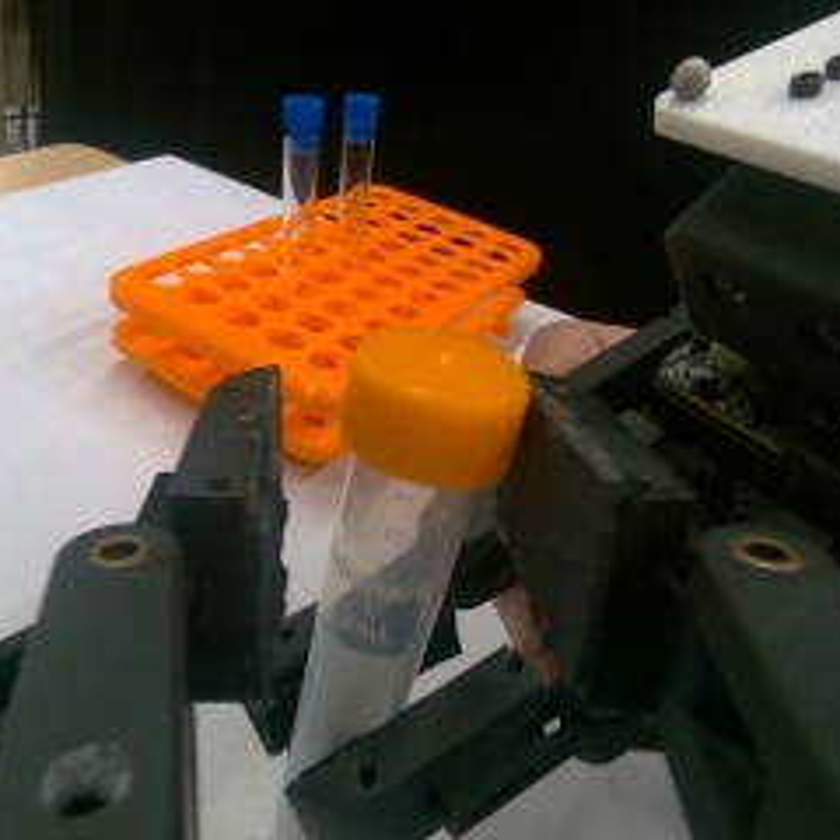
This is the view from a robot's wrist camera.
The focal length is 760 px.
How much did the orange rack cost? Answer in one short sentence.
I can't tell the rack's price from a photo.
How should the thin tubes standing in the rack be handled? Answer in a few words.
Gently, keeping them upright.
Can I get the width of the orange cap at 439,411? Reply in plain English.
Somewhere near 0.8 inches.
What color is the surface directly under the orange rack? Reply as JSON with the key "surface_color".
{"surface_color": "white"}
